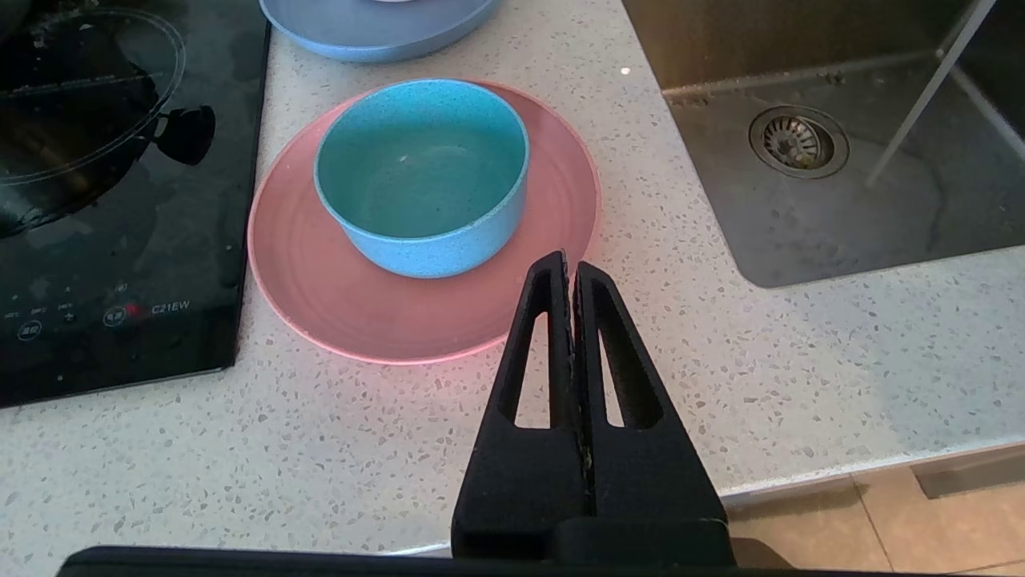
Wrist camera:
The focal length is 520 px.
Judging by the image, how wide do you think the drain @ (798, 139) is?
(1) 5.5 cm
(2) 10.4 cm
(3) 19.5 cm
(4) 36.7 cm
2
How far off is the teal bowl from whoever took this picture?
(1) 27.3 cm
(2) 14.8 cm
1
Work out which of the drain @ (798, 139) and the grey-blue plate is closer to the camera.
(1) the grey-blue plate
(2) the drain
1
